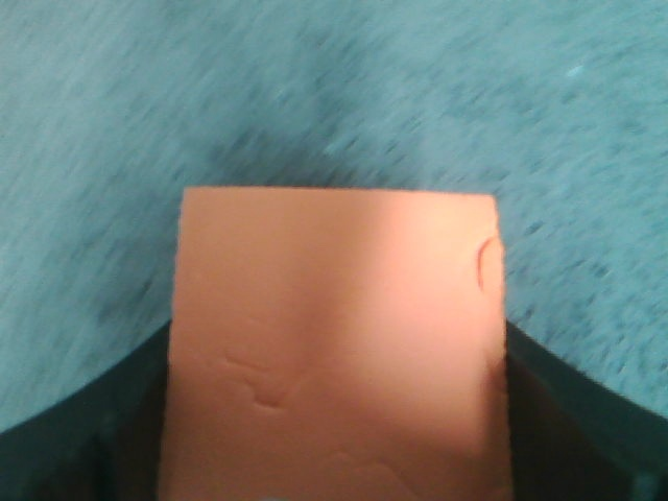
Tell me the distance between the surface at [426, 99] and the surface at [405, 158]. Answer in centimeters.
2cm
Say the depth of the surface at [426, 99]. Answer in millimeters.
164mm
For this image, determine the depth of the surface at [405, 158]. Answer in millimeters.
162mm
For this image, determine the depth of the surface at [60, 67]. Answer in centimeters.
17cm
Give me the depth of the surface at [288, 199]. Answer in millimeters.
97mm
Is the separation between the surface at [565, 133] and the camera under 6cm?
nope
